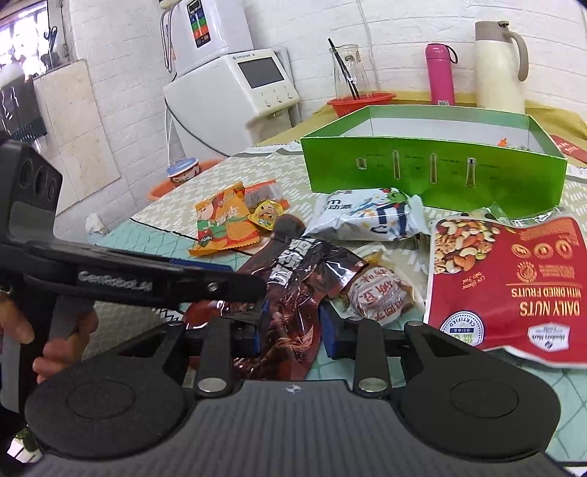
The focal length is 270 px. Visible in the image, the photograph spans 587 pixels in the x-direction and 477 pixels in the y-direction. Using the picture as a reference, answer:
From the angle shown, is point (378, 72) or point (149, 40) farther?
point (149, 40)

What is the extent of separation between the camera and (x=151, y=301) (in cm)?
10.3

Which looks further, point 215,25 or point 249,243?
point 215,25

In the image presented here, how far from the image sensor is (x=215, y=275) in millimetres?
128

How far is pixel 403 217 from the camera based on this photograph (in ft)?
0.625

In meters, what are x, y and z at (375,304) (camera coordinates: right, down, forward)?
(0.043, 0.035, 0.139)

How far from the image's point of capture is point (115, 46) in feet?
2.268

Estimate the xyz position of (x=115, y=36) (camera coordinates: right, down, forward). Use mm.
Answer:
(-706, -795, 672)

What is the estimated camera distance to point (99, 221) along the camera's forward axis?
0.758 m

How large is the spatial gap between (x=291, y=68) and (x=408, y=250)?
0.838 meters

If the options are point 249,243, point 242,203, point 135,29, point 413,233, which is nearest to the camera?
point 413,233

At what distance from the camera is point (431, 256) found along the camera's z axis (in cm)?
16.8

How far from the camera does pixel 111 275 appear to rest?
9.2cm

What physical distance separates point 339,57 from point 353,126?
0.338 metres

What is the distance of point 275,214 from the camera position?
0.274 metres

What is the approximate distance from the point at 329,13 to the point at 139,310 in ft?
2.857

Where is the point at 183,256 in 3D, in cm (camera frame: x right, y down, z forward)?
(-11.8, 1.8, 27.5)

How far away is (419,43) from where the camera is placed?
53.3 centimetres

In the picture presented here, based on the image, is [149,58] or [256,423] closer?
[256,423]

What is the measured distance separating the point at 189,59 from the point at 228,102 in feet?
0.841

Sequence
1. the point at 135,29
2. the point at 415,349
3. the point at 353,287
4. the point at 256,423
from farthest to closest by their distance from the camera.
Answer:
the point at 135,29
the point at 353,287
the point at 415,349
the point at 256,423

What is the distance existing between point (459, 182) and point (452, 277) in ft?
0.351

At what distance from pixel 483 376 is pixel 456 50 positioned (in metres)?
0.774
